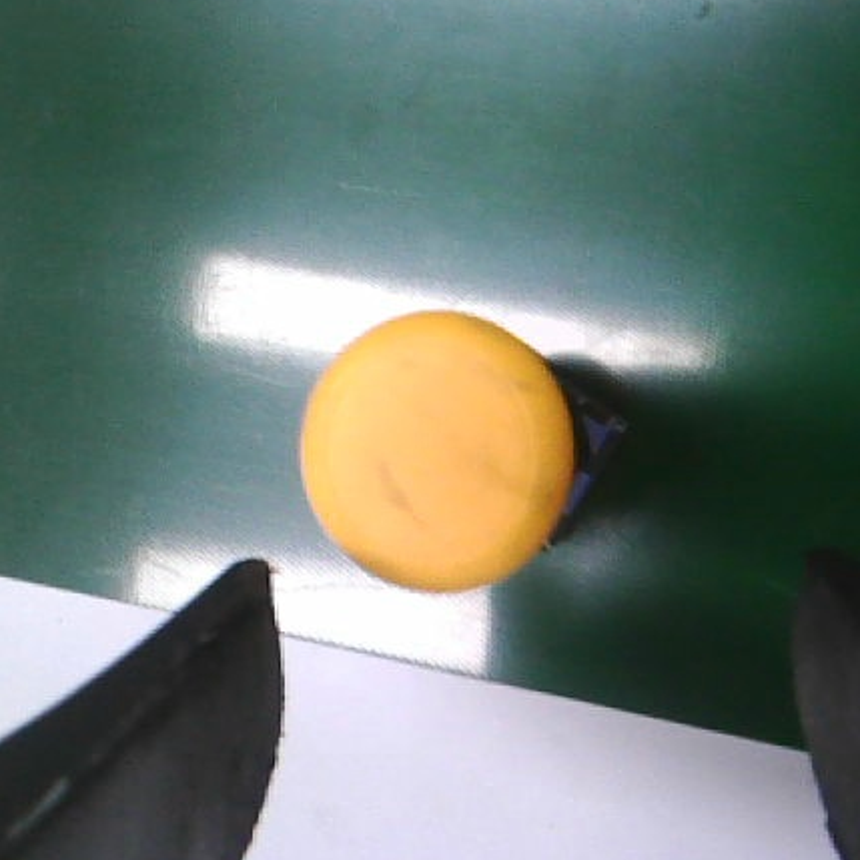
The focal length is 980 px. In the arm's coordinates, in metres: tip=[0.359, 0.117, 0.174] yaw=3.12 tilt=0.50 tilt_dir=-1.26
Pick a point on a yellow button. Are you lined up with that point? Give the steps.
Yellow button: at (436, 434)
Where the gripper would land: (633, 563)
Offset right in the image ≈ -0.017 m
Offset up in the image ≈ 0.025 m
Image right, in the arm's axes = (cos(yaw), sin(yaw)) = (cos(3.12), sin(3.12)) = (-1.000, 0.022)
Image up, in the arm's axes = (-sin(yaw), cos(yaw)) = (-0.022, -1.000)
Move = offset right · image right + offset up · image up = -0.017 · (-1.000, 0.022) + 0.025 · (-0.022, -1.000) = (0.016, -0.025) m
Goal = tip + move = (0.359, 0.117) + (0.016, -0.025) = (0.375, 0.092) m
Distance to move = √(0.016² + (-0.025)²) = 0.030 m
Lined up (within 0.02 m)? 0.030 ≥ 0.02, so no
